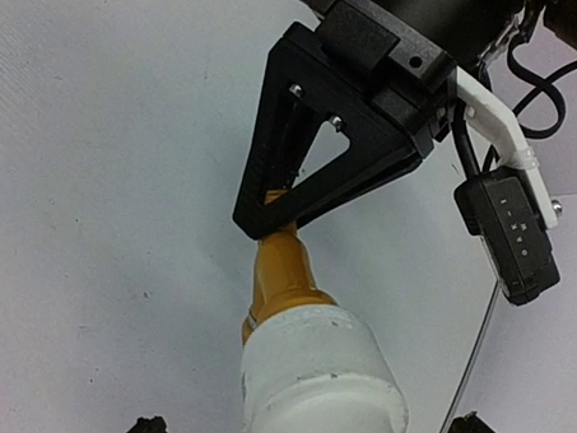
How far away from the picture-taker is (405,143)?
0.503 ft

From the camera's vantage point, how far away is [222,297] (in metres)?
0.326

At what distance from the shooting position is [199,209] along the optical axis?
0.319 m

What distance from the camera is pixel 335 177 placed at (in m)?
0.168

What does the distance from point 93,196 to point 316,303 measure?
207 mm

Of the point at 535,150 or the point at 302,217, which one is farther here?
the point at 535,150

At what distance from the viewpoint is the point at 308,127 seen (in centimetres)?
19.7

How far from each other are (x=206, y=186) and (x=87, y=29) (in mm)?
147

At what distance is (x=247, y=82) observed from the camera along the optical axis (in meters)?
0.352

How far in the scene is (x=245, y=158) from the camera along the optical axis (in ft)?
1.137

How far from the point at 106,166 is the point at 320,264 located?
0.202 m

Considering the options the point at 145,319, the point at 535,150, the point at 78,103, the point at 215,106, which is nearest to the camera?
the point at 78,103

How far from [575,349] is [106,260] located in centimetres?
57.6

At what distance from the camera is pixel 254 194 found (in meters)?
0.186

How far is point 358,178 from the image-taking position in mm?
167

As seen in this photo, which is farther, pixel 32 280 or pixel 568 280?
pixel 568 280

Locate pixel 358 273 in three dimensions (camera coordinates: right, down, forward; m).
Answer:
(0.067, 0.055, 0.416)

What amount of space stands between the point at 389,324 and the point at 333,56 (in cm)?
34.7

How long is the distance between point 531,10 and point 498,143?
6.5 centimetres

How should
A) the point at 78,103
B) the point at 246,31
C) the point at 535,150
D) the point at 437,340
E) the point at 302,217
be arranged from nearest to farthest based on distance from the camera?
the point at 302,217 < the point at 78,103 < the point at 246,31 < the point at 437,340 < the point at 535,150

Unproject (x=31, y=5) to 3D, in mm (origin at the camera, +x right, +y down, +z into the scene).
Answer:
(-178, -145, 244)

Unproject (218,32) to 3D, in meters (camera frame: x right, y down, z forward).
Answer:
(-0.058, -0.151, 0.336)

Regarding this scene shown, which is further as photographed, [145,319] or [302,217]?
[145,319]
